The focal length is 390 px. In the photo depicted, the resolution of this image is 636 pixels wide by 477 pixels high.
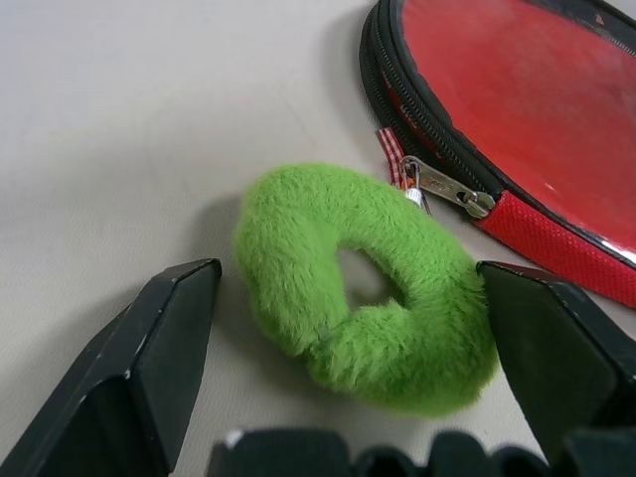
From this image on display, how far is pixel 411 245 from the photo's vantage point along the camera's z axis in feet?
0.334

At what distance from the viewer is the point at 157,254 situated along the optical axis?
0.105 metres

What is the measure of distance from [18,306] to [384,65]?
13.7cm

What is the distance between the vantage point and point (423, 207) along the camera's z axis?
13.3 centimetres

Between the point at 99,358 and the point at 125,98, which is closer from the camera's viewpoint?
the point at 99,358

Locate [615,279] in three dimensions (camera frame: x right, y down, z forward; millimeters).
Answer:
(95, 12, 124)

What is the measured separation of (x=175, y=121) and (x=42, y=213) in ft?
0.162

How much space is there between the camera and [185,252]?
0.352 feet

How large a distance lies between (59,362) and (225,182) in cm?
6.5

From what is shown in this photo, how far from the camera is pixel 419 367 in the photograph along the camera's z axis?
0.286ft

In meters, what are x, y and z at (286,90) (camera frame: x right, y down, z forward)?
(-0.012, -0.058, 0.149)

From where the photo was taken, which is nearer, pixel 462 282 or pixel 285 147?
pixel 462 282

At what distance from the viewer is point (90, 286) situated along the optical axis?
0.318ft

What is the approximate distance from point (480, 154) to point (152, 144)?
10.6cm

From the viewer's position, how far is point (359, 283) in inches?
4.64

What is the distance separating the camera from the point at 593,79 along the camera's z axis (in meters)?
0.193

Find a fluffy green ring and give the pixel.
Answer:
[369,289]

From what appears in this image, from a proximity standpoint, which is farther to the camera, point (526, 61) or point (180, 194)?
point (526, 61)
